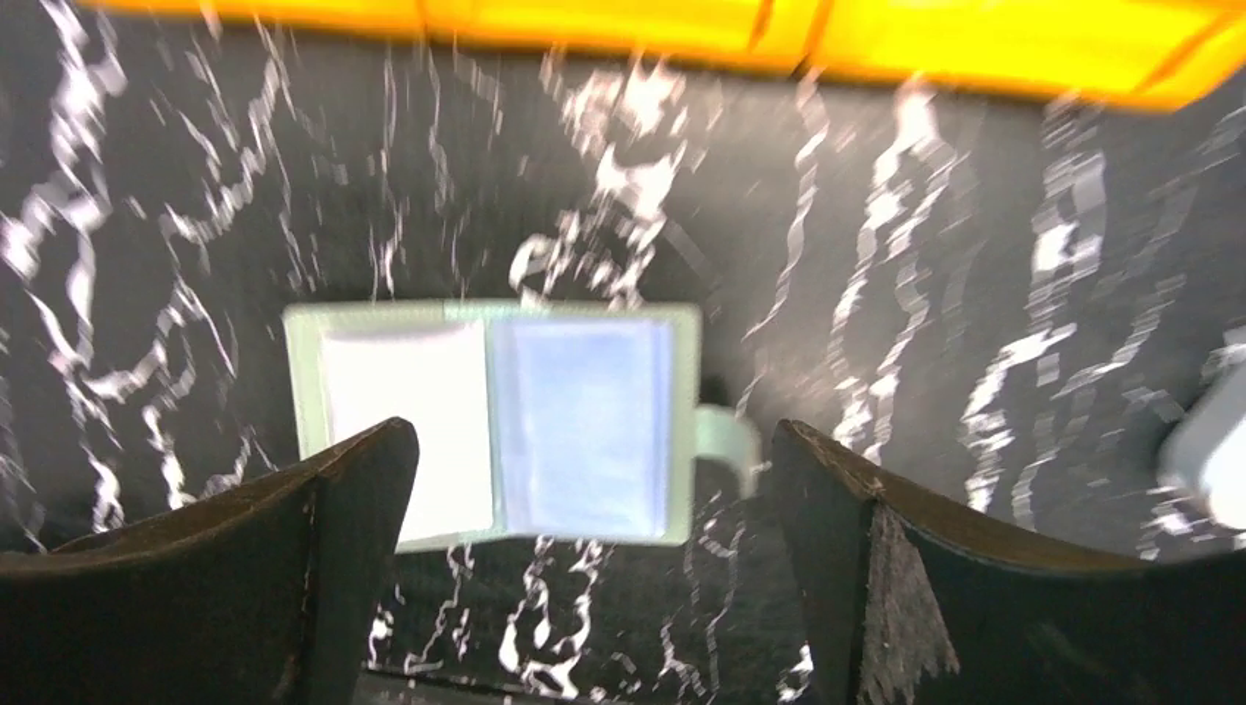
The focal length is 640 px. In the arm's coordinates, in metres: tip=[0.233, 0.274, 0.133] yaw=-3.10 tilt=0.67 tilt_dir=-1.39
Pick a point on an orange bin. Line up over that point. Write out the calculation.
Orange bin: pixel (1135, 52)
Where the gripper would land: (629, 345)
Gap right in the picture ≈ 0.149 m
Gap up in the picture ≈ 0.097 m
Picture right, in the arm's axes = (cos(yaw), sin(yaw)) = (cos(-3.10), sin(-3.10)) = (-0.999, -0.042)
Picture up, in the arm's axes = (-sin(yaw), cos(yaw)) = (0.042, -0.999)
Move = gap right × picture right + gap up × picture up = 0.149 × (-0.999, -0.042) + 0.097 × (0.042, -0.999) = (-0.145, -0.103) m
Goal = tip + move = (0.233, 0.274) + (-0.145, -0.103) = (0.088, 0.171) m
Length of the move = √((-0.145)² + (-0.103)²) = 0.178 m
Already lined up (within 0.02 m)? 0.178 ≥ 0.02, so no
